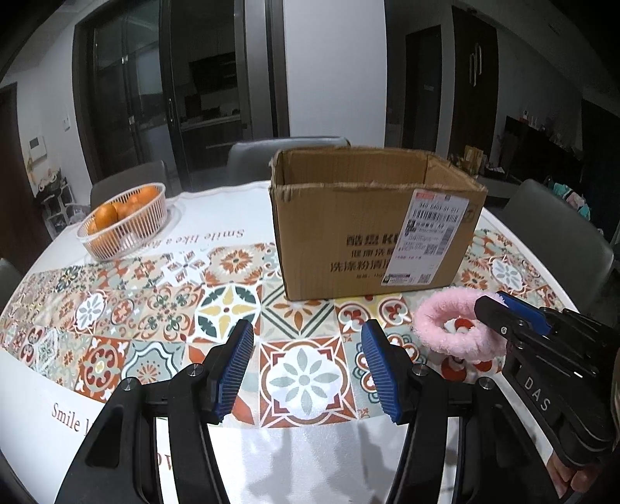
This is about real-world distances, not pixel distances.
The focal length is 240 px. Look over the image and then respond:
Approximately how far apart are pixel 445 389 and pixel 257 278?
288 millimetres

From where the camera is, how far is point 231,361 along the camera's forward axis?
87 millimetres

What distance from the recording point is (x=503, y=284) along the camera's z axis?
0.289m

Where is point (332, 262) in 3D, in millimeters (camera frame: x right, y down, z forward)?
(26, -1, 249)

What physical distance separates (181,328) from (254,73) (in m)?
1.518

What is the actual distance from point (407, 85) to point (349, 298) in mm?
3630

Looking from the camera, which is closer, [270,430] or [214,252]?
[270,430]

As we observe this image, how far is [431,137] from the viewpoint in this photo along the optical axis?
2.320 metres

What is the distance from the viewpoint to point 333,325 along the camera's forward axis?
0.264m

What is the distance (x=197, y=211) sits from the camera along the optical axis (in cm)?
50.9

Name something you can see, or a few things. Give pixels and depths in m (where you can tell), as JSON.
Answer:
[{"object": "headband", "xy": [450, 330]}, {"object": "box", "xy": [372, 229], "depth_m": 0.223}, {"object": "round table", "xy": [39, 407]}]

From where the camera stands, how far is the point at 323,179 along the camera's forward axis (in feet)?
1.082

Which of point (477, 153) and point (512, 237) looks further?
point (477, 153)

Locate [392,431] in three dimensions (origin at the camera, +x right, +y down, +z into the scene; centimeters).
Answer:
(7.6, 15.0, 16.5)

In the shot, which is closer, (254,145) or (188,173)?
(254,145)

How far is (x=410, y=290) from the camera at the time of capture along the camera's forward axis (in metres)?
0.292

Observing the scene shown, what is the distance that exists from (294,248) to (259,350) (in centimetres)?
11.5

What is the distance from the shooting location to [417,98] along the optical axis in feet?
7.786
